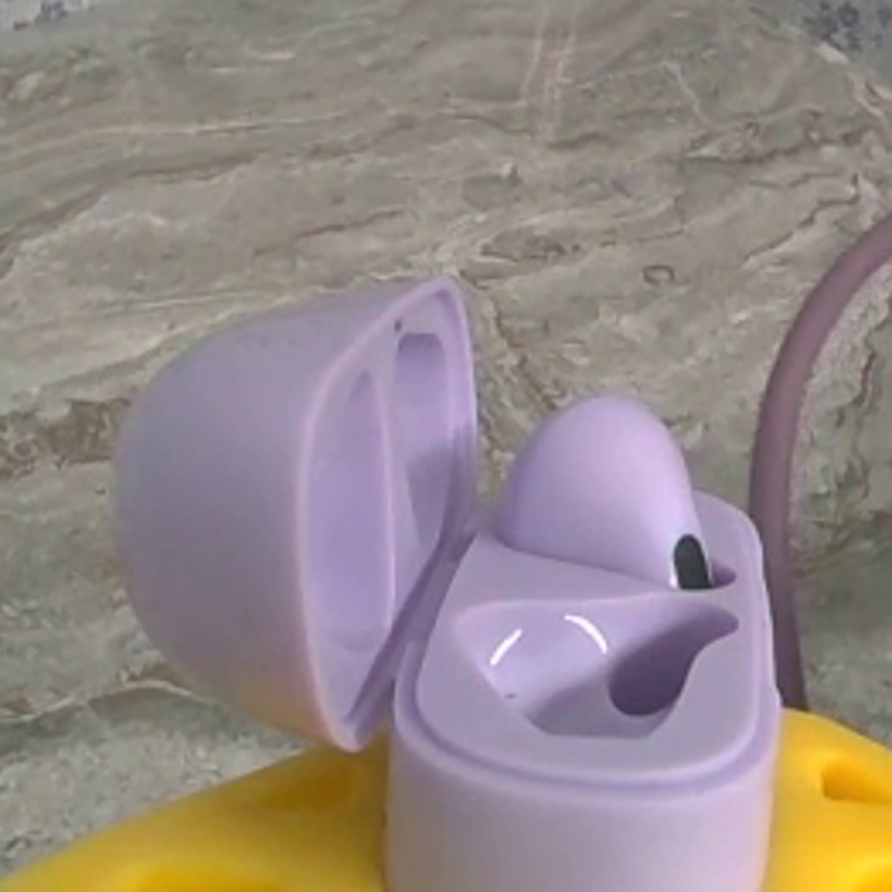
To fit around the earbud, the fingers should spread 11 millimeters.
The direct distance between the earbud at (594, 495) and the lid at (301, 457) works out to 22 millimeters.
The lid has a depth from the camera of 65 millimeters.
